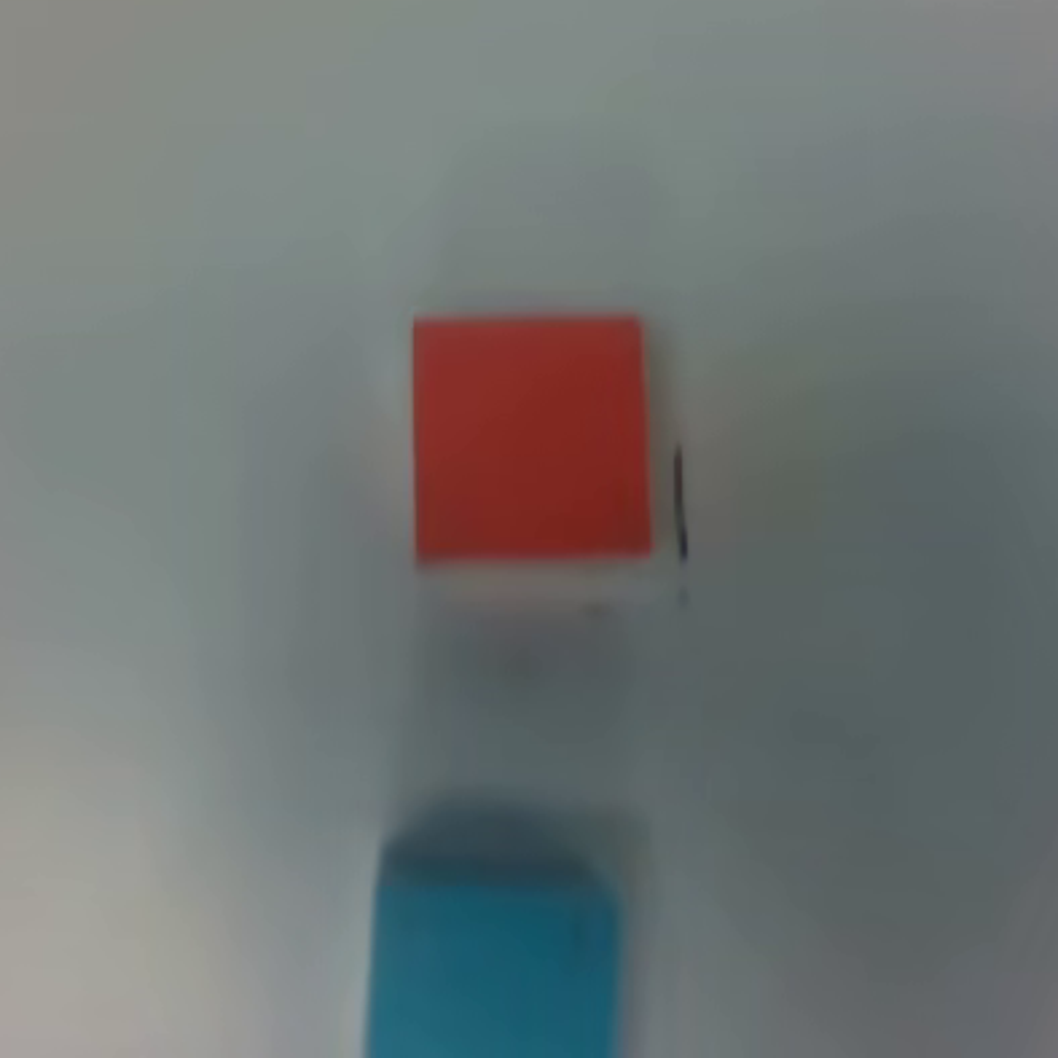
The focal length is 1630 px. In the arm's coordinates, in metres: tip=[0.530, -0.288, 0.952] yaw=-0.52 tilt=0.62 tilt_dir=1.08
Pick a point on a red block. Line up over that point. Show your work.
Red block: pixel (535, 441)
Spot straight below the gripper: (478, 806)
Gap right in the picture ≈ 0.009 m
Gap up in the picture ≈ 0.058 m
Picture right, in the arm's axes = (cos(yaw), sin(yaw)) = (cos(-0.52), sin(-0.52)) = (0.868, -0.497)
Picture up, in the arm's axes = (-sin(yaw), cos(yaw)) = (0.497, 0.868)
Move = gap right × picture right + gap up × picture up = 0.009 × (0.868, -0.497) + 0.058 × (0.497, 0.868) = (0.037, 0.046) m
Target = tip + move = (0.530, -0.288) + (0.037, 0.046) = (0.567, -0.242) m
Distance to move = √(0.037² + 0.046²) = 0.059 m
Lined up already (within 0.02 m)? 0.059 ≥ 0.02, so no
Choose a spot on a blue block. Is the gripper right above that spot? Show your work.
Blue block: pixel (498, 946)
Spot straight below the gripper: (478, 806)
Gap right in the picture ≈ 0.002 m
Gap up in the picture ≈ -0.022 m
Picture right, in the arm's axes = (cos(yaw), sin(yaw)) = (cos(-0.52), sin(-0.52)) = (0.868, -0.497)
Picture up, in the arm's axes = (-sin(yaw), cos(yaw)) = (0.497, 0.868)
Move = gap right × picture right + gap up × picture up = 0.002 × (0.868, -0.497) + (-0.022) × (0.497, 0.868) = (-0.009, -0.020) m
Target = tip + move = (0.530, -0.288) + (-0.009, -0.020) = (0.521, -0.308) m
Distance to move = √((-0.009)² + (-0.020)²) = 0.022 m
Lined up (within 0.02 m)? 0.022 ≥ 0.02, so no
